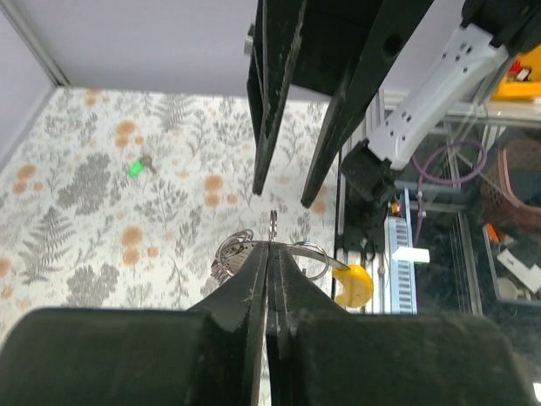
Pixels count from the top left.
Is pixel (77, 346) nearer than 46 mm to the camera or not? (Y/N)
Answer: Y
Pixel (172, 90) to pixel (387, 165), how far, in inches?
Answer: Just about 24.4 in.
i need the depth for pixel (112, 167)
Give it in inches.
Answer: Looks like 27.8 in.
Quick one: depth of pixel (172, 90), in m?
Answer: Roughly 0.875 m from the viewpoint.
